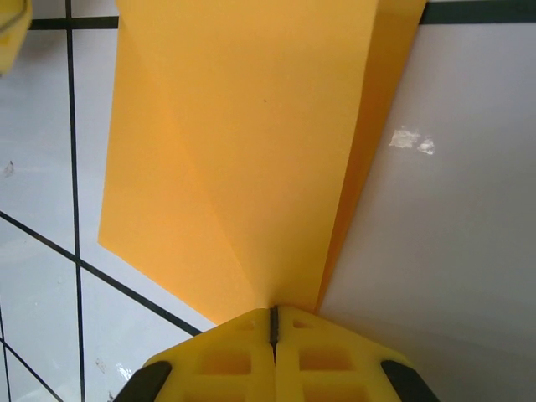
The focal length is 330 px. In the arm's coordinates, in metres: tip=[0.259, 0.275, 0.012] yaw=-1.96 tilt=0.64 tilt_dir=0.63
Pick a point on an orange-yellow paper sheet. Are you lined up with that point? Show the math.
Orange-yellow paper sheet: pixel (243, 96)
Where the gripper would land if lowered vertically: (280, 322)
Gap right in the picture ≈ -0.007 m
Gap up in the picture ≈ 0.064 m
Picture right, in the arm's axes = (cos(yaw), sin(yaw)) = (cos(-1.96), sin(-1.96)) = (-0.379, -0.925)
Picture up, in the arm's axes = (-sin(yaw), cos(yaw)) = (0.925, -0.379)
Move = gap right × picture right + gap up × picture up = -0.007 × (-0.379, -0.925) + 0.064 × (0.925, -0.379) = (0.062, -0.018) m
Goal = tip + move = (0.259, 0.275) + (0.062, -0.018) = (0.321, 0.257) m
Length of the move = √(0.062² + (-0.018)²) = 0.065 m
Lined up (within 0.02 m)? 0.065 ≥ 0.02, so no
